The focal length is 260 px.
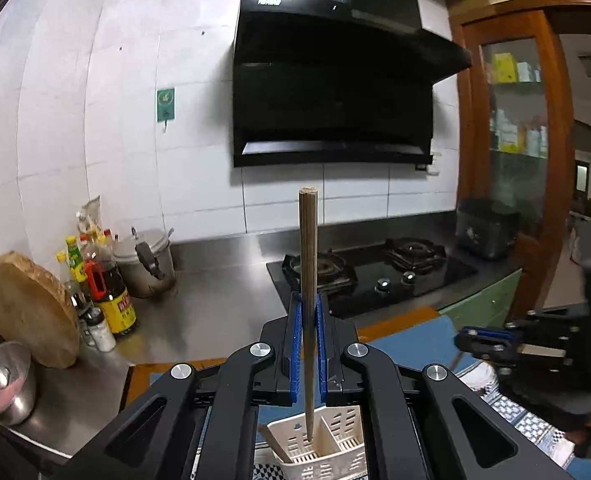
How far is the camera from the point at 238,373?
6.8 cm

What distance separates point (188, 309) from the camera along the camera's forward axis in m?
0.71

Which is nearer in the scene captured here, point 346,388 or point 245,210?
point 346,388

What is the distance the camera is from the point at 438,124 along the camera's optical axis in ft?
3.59

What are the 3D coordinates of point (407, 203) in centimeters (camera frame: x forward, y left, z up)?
(118.4, -55.6, 18.1)

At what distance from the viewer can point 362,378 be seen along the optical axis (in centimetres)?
6.9

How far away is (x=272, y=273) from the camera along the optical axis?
36.65 inches

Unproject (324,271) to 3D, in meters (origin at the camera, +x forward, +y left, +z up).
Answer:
(0.833, -0.094, -0.103)

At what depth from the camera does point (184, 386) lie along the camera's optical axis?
6.0 centimetres

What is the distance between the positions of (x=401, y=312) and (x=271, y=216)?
616 mm

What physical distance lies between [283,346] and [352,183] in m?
1.06

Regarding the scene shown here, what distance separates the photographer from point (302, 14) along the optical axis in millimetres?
496

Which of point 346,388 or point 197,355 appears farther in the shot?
point 197,355

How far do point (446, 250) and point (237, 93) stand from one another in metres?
1.08

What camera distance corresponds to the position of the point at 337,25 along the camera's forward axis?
55.2 centimetres

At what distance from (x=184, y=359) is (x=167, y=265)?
388 millimetres

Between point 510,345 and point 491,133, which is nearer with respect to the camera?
point 510,345
